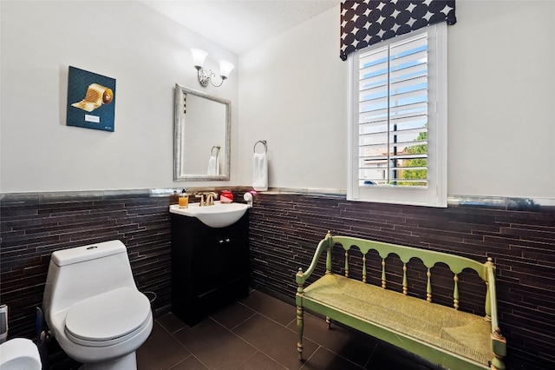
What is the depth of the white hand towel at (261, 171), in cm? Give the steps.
Opposite edges: (260, 153), (259, 190)
True span ≈ 37.9 cm
Span in the image = √((260 - 259)² + (190 - 153)²) = 37 px
Focal length ≈ 240 px
Distance = focal length × true span / span in the image = 240 × 37.9 / 37 = 245.8 cm
